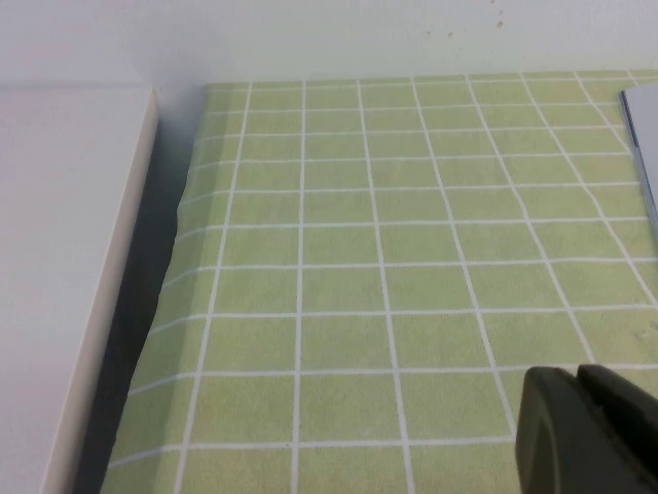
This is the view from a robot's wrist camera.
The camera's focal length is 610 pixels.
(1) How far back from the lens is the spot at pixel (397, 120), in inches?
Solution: 20.0
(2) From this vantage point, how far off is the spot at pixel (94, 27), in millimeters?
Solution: 537
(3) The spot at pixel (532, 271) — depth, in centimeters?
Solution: 36.3
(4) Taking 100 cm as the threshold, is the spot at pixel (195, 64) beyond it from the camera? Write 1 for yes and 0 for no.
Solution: 0
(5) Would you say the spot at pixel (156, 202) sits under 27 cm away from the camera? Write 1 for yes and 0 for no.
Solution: 0
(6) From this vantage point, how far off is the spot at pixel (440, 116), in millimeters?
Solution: 512
